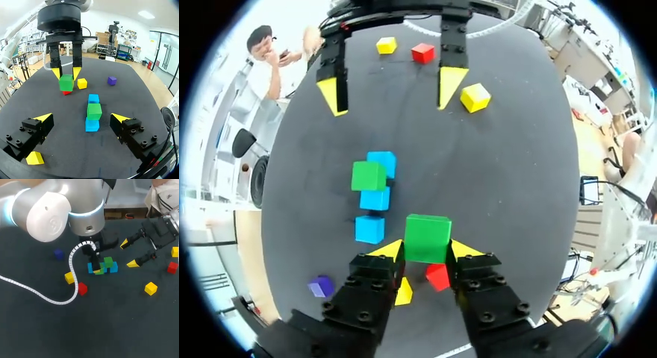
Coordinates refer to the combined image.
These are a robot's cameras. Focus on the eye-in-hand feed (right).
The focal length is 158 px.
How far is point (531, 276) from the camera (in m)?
0.182
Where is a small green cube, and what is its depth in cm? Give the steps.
Pixel: (427, 237)
Edge pixels: (404, 237), (449, 241)
Size in pixels = √((449 − 404)² + (241 − 237)²) = 45 px
Actual size ≈ 3.0 cm
Distance from the camera = focal length × actual size ÷ size in pixels = 158 × 3.0 ÷ 45 = 10.5 cm
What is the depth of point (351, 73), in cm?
24.9
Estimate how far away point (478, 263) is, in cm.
7.2
